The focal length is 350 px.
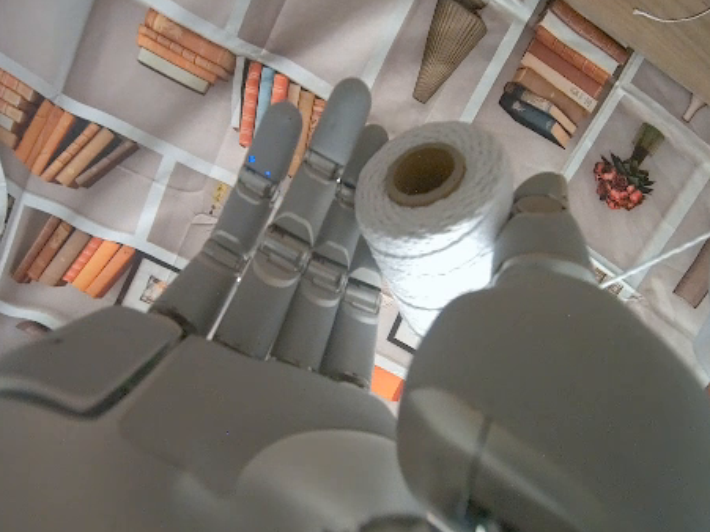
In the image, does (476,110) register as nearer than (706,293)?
Yes

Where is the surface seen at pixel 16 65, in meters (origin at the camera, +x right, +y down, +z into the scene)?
(-0.445, -0.244, 0.417)

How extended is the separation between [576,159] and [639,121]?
97 millimetres

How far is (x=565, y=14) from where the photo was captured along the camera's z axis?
0.522 meters

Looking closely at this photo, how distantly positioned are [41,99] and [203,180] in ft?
0.759

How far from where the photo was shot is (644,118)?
0.567 m

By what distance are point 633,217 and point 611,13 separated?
265 mm

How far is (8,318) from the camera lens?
0.476 m

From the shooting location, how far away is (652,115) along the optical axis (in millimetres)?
568

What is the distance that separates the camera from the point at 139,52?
1.453ft

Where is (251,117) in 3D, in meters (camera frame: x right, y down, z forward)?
(-0.145, -0.188, 0.474)

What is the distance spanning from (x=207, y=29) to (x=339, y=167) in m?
0.466

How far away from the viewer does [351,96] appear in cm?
12.1

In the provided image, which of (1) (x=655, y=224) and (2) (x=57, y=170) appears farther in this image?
(1) (x=655, y=224)

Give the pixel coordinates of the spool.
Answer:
(435,222)

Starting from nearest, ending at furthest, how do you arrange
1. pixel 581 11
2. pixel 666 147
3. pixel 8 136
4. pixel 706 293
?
pixel 8 136, pixel 581 11, pixel 666 147, pixel 706 293

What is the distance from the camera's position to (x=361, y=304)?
12.4 centimetres

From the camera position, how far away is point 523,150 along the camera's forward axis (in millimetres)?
549
